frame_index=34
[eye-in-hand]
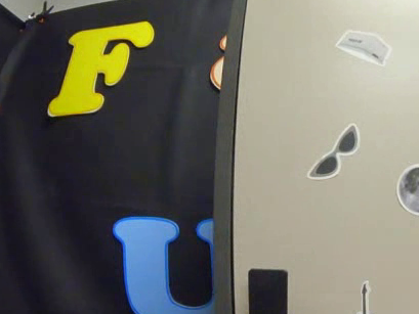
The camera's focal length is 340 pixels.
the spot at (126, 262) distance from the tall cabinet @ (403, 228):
25.4 inches
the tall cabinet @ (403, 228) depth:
7.1 inches
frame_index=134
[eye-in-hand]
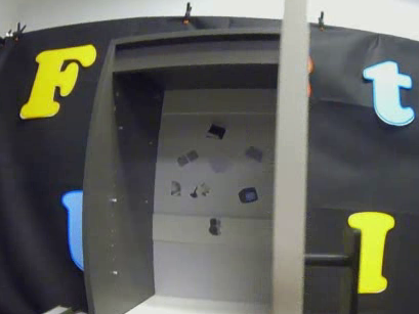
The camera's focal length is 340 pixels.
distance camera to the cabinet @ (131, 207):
28.3 inches
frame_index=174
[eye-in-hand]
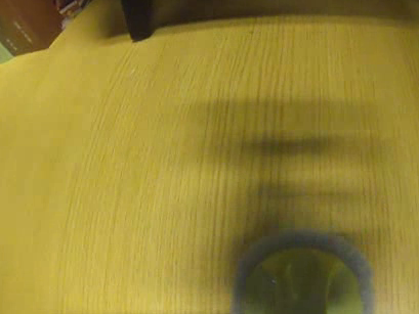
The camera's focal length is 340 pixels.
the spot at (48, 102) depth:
11.5 inches
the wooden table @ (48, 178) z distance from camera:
10.0 inches
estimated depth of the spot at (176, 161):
8.9 inches
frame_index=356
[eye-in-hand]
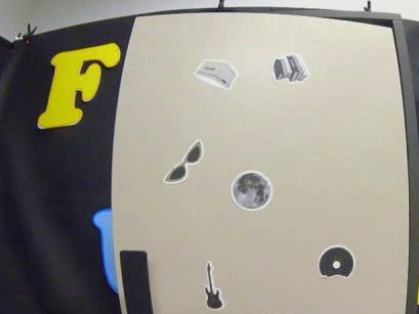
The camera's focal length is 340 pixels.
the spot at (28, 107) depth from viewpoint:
36.0 inches
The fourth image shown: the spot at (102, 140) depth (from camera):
33.2 inches
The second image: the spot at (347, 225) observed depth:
35.0 inches
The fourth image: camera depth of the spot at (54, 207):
33.6 inches
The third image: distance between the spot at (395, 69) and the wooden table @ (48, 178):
11.2 inches
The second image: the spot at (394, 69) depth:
37.2 inches
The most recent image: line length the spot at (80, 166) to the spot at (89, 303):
16.3 inches
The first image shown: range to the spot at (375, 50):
8.6 inches
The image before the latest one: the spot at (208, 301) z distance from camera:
7.0 inches
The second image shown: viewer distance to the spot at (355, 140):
36.5 inches
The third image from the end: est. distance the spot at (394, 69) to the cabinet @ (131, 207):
35.9 inches
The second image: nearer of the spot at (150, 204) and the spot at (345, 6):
The spot at (150, 204)
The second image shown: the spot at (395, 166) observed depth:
35.5 inches
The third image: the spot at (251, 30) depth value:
10.3 inches
